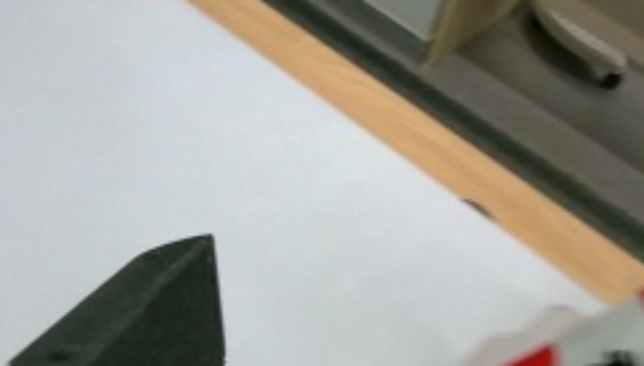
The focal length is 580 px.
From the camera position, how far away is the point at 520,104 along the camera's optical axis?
63.49 inches

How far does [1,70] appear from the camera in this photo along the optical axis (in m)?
0.47

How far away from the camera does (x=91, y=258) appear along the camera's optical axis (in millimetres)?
371

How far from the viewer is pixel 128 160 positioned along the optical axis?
0.43 m

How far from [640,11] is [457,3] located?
0.47 meters

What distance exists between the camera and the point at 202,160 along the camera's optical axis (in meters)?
0.44

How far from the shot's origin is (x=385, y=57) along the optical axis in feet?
5.39

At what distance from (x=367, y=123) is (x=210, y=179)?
0.16 m

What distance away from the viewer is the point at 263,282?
376mm

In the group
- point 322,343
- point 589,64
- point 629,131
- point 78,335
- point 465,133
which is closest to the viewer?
point 78,335

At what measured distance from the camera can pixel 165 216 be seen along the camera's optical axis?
401 mm

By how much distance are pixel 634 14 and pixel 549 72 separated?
53.3 cm

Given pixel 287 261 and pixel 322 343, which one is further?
pixel 287 261

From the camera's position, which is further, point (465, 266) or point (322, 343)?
point (465, 266)

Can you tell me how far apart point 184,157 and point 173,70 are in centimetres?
10.0

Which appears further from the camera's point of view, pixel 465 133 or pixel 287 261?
pixel 465 133

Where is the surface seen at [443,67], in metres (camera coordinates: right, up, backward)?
(0.357, 0.334, -1.662)

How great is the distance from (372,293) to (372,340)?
0.04 metres

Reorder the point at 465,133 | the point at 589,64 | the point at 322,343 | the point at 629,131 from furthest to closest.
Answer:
the point at 589,64
the point at 629,131
the point at 465,133
the point at 322,343

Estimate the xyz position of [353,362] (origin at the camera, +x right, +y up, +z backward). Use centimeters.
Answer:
(2.0, -11.0, -34.7)

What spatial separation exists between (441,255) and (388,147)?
4.44 inches

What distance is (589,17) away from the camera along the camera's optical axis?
129.7 centimetres

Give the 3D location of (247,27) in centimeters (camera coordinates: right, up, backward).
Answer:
(-6.9, 15.0, -58.9)
